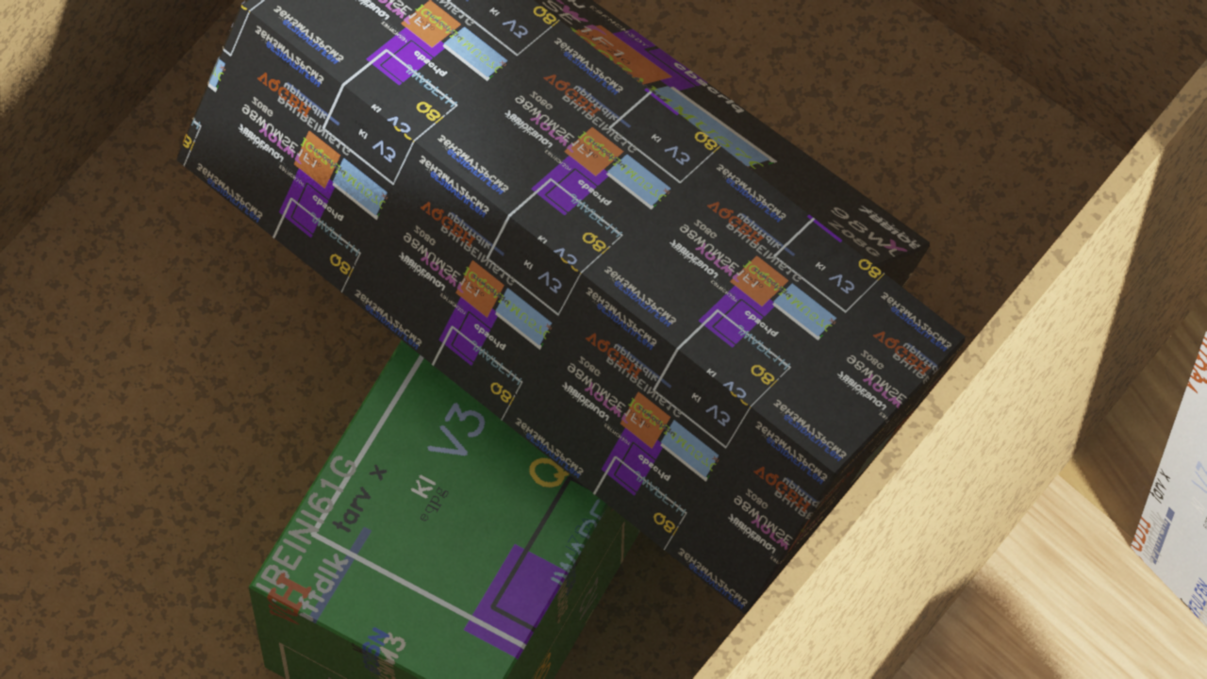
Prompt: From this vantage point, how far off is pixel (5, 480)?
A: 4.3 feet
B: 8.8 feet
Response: A: 4.3 feet

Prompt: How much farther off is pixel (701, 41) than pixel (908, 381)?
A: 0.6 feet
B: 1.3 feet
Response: A: 0.6 feet

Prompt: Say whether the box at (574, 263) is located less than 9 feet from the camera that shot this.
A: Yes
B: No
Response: A: Yes

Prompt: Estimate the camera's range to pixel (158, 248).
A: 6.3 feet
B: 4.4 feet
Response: B: 4.4 feet

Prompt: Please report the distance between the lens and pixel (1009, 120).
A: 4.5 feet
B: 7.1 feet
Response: A: 4.5 feet

